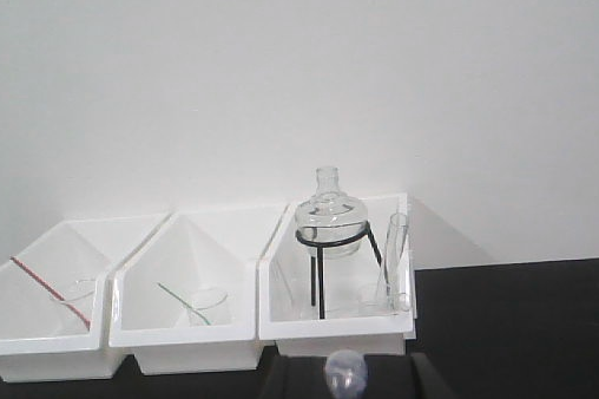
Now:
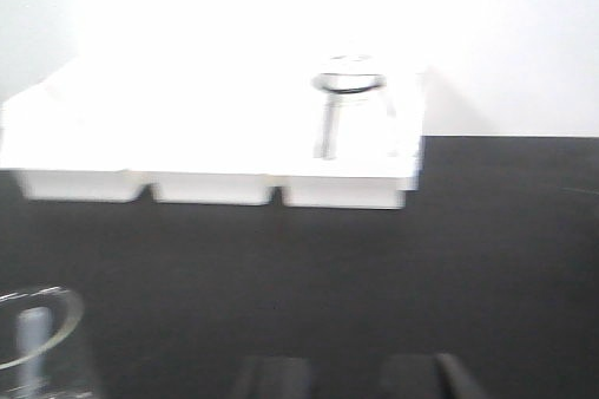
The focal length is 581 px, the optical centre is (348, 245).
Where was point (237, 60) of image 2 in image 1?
[221, 214]
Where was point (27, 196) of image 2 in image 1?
[1, 381]
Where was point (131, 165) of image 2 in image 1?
[109, 342]
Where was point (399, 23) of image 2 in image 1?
[382, 164]
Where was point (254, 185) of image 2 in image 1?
[242, 351]
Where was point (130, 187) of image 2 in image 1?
[110, 363]
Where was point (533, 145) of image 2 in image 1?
[537, 273]
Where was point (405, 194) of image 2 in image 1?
[404, 342]
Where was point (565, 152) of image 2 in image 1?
[572, 278]
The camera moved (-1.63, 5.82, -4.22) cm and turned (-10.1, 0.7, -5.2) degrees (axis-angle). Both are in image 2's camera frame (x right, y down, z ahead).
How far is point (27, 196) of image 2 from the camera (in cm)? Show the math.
In image 1: (1, 381)
Lens distortion: small
Without the rotation = (1, 381) rotated by (10.1, -0.7, 5.2) degrees = (-8, 245)
Shift in y = 245 - 196 = 49 px
Pixels from centre = 245 - 245 = 0 px
Depth = (focal length · move down - pixels from centre · move ahead) / shift = (581 · 5.82 - 0 · (-4.22)) / 49 = (3381.42 - 0) / 49 = 3381.42 / 49 = 69.0 cm
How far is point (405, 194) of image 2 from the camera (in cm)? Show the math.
In image 1: (404, 342)
Lens distortion: small
Without the rotation = (404, 342) rotated by (10.1, -0.7, 5.2) degrees = (392, 243)
Shift in y = 243 - 194 = 49 px
Pixels from centre = 243 - 245 = -2 px
Depth = (focal length · move down - pixels from centre · move ahead) / shift = (581 · 5.82 - (-2) · (-4.22)) / 49 = (3381.42 - 8.44) / 49 = 3372.98 / 49 = 68.8 cm
